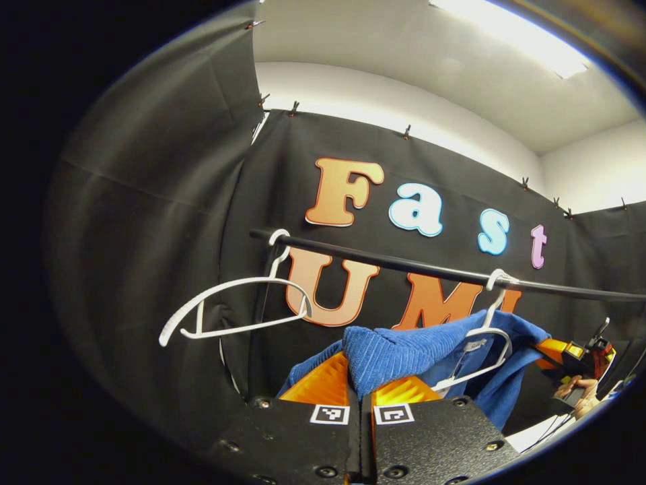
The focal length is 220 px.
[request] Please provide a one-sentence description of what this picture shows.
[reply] A gripper with orange fingers holds a blue garment near a dark horizontal rail bearing white hangers, in front of black curtains decorated with colourful letters.
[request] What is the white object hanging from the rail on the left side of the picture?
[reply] A clothes hanger.
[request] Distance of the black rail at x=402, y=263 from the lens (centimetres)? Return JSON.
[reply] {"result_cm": 27.4}
